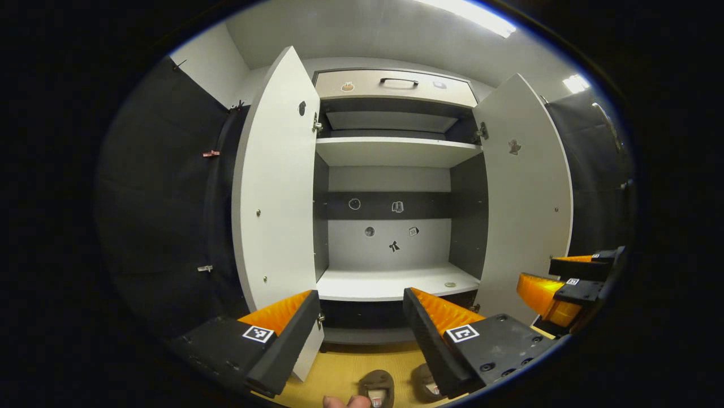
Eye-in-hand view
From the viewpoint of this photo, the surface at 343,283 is 20.1 in away.
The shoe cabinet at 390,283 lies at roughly 19.7 in from the camera.
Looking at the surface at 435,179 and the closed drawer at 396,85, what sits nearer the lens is the closed drawer at 396,85.
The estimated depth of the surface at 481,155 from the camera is 17.0 in.
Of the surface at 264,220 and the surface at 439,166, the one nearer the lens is the surface at 264,220.
